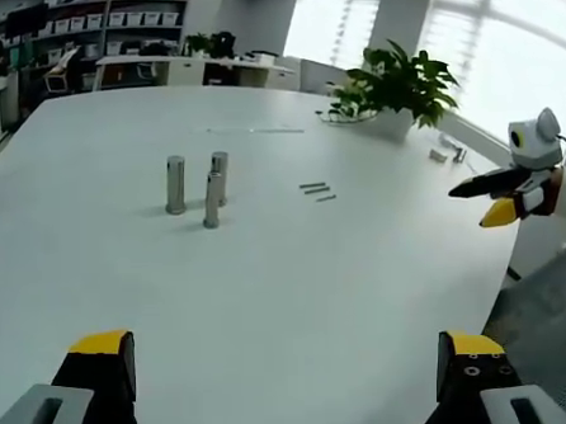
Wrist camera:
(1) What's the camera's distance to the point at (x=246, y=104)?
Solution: ~82.3 cm
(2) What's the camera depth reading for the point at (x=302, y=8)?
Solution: ~338.0 cm
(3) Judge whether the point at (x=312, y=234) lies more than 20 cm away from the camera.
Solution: yes
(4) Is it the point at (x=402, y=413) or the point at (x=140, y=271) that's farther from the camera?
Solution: the point at (x=140, y=271)
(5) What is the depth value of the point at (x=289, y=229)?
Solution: ~31.9 cm
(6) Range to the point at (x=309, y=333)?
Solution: ~20.6 cm
